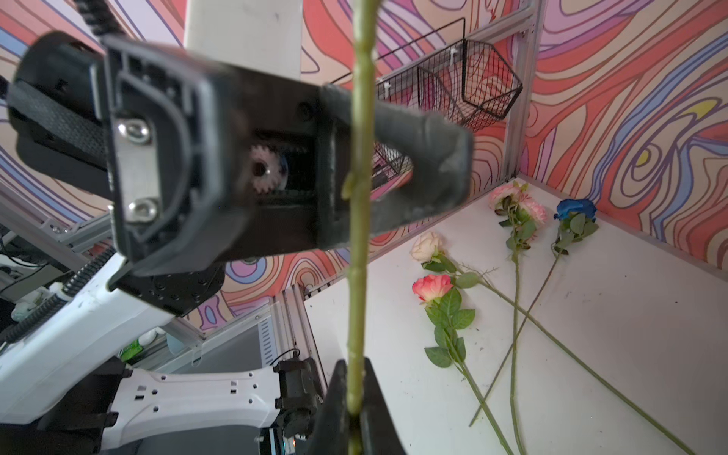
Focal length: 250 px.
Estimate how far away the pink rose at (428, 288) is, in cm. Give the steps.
Real size ≈ 7.8 cm
Edges: (415, 293), (450, 280)
Apparent size = sqrt((450 - 415)^2 + (293 - 280)^2) = 37 px
Depth = focal length * real size / apparent size = 250 * 7.8 / 37 = 52.7 cm
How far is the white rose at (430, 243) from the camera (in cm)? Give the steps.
Real size ≈ 8.1 cm
Edges: (414, 259), (439, 235)
Apparent size = sqrt((439 - 414)^2 + (259 - 235)^2) = 35 px
Depth = focal length * real size / apparent size = 250 * 8.1 / 35 = 57.9 cm
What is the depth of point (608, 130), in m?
0.548
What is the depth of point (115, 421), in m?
0.280
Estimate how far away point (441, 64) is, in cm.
51.7
